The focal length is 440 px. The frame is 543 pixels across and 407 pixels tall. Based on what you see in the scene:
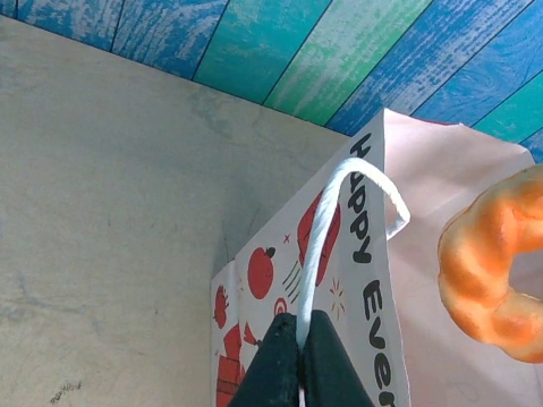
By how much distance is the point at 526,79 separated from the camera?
0.536m

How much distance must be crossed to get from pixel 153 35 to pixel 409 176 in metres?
0.360

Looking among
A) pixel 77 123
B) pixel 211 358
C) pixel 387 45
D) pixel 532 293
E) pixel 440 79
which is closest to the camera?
pixel 532 293

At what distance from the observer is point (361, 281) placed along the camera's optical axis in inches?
6.74

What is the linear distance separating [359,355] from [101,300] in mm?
265

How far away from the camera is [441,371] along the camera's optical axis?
0.273 meters

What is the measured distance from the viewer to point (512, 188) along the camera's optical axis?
7.41 inches

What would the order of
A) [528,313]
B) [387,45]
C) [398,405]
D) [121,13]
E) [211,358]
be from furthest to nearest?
[387,45]
[121,13]
[211,358]
[528,313]
[398,405]

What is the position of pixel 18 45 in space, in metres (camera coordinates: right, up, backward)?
(-0.246, 0.154, -0.436)

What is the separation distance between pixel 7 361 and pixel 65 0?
1.119 ft

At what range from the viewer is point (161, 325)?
37.9cm

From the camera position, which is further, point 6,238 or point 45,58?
point 45,58

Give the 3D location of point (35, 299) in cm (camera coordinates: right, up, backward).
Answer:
(-17.7, -7.2, -34.7)

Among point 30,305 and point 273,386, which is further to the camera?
point 30,305

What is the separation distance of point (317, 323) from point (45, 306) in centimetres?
32.2

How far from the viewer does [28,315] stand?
340 millimetres

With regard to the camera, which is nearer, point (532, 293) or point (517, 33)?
point (532, 293)

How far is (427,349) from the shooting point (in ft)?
0.916

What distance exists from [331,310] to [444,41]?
0.418m

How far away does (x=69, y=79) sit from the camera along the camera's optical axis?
0.444 m

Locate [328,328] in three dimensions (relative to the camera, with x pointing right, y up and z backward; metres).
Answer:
(0.011, -0.023, -0.083)

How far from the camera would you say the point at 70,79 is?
1.460 feet

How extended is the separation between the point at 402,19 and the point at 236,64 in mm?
196
